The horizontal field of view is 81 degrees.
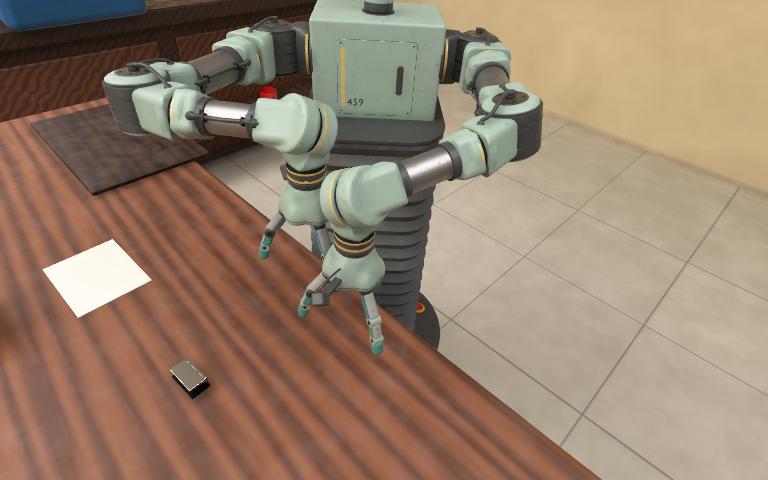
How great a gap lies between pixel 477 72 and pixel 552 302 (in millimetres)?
1528

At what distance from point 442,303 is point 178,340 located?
1418 mm

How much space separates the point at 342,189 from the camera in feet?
1.850

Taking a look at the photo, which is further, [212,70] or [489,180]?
[489,180]

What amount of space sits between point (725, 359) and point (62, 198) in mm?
2459

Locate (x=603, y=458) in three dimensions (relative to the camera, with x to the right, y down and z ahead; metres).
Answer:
(0.759, 0.756, 1.556)

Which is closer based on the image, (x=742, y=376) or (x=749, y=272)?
(x=742, y=376)

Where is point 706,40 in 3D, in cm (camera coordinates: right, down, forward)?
(202.0, -124.9, 281.6)

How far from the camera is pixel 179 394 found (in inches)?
28.66

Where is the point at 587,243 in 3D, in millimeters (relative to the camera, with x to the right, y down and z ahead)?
(1116, 19, 2465)

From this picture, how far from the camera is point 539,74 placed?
3.665 metres

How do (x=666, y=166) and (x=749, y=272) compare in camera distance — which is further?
(x=666, y=166)

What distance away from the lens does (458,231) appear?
2486mm

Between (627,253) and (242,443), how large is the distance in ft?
7.631

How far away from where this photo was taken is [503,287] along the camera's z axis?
217.0cm

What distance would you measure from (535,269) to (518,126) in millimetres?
1757

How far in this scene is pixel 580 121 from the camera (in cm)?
359.4

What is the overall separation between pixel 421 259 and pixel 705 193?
265.7 centimetres

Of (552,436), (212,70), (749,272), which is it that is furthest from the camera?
(749,272)

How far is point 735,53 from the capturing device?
2.745 meters

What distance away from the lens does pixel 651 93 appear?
3.157 meters

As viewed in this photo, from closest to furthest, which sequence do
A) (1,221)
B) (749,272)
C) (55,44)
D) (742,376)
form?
(1,221) < (742,376) < (55,44) < (749,272)

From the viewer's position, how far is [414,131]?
3.201ft
